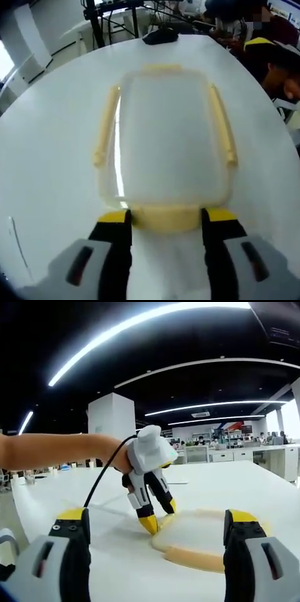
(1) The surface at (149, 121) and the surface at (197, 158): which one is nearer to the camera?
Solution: the surface at (197, 158)
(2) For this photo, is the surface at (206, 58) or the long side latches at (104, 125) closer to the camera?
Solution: the long side latches at (104, 125)
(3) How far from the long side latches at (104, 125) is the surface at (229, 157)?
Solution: 15.9 centimeters
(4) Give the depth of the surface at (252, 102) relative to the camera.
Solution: 15.8 centimeters
